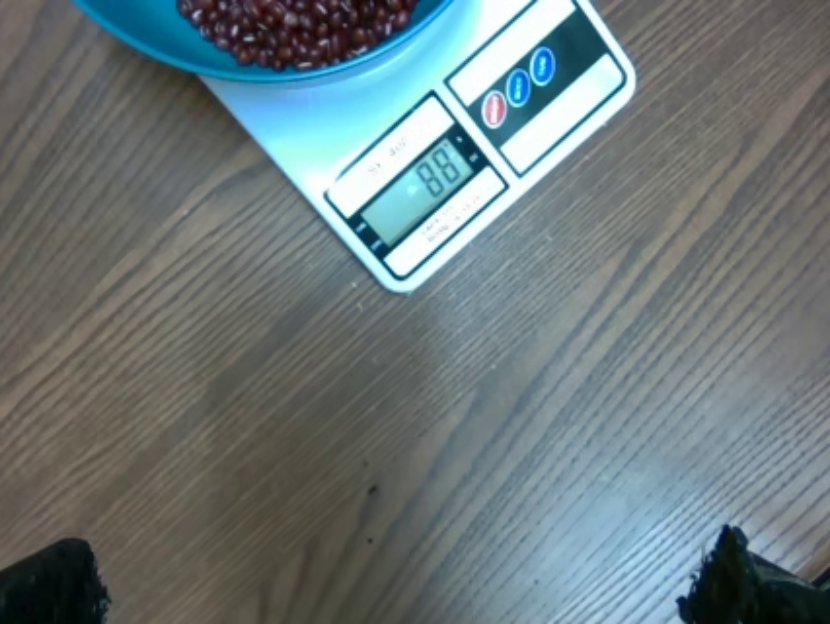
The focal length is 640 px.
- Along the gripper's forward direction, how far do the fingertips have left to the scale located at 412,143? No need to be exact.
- Roughly 0.23 m.
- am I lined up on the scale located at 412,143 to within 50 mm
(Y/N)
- Y.
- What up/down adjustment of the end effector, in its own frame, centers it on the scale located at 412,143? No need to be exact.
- Up 0.03 m.
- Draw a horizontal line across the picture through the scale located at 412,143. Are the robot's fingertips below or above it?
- Below.
